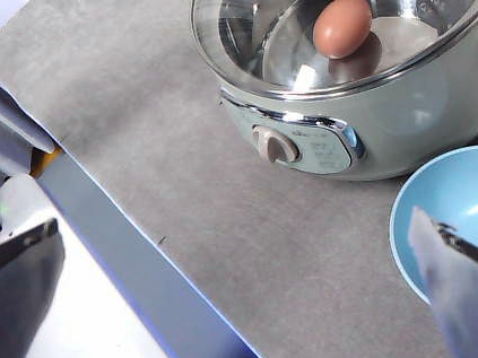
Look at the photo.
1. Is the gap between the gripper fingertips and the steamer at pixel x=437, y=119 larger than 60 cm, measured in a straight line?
no
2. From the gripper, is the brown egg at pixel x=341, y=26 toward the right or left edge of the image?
right
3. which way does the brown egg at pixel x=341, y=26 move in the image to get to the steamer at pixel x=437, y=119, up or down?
down
